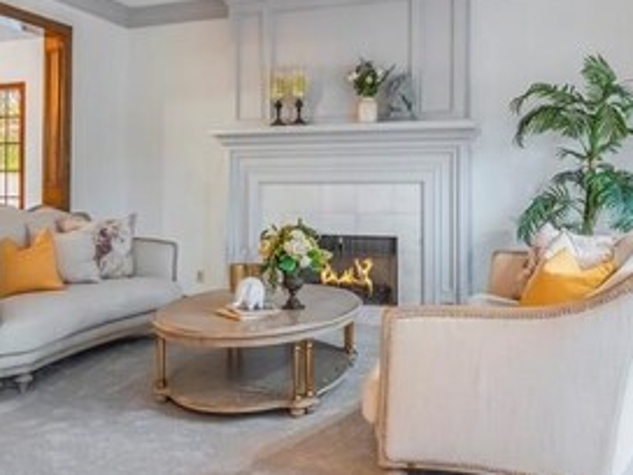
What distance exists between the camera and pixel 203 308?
331cm

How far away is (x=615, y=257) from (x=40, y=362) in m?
2.77

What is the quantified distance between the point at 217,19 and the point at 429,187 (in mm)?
2337

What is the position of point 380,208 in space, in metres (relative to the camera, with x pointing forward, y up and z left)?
(4.97, 0.24, -0.47)

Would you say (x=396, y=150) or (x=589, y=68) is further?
(x=396, y=150)

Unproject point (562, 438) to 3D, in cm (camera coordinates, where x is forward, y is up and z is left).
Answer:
(214, -61, -76)

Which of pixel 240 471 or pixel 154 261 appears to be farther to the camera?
pixel 154 261

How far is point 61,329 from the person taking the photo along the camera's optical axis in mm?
3496

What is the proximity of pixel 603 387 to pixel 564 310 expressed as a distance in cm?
26

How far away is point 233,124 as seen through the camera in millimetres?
5435

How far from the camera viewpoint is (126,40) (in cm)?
581

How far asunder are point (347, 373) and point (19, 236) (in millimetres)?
2185

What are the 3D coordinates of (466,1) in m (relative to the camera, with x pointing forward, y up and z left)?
(4.75, 1.74, -1.09)

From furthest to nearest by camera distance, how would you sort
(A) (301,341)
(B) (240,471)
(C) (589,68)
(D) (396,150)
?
1. (D) (396,150)
2. (C) (589,68)
3. (A) (301,341)
4. (B) (240,471)

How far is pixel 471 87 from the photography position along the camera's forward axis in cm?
486

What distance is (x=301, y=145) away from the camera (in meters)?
5.07

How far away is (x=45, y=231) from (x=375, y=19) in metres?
2.81

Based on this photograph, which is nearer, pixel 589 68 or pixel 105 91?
pixel 589 68

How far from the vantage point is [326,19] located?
16.6 ft

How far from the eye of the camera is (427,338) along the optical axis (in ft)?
7.17

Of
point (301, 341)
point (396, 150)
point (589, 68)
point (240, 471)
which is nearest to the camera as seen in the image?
point (240, 471)

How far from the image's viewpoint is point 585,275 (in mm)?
2469

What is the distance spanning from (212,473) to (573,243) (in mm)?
1992
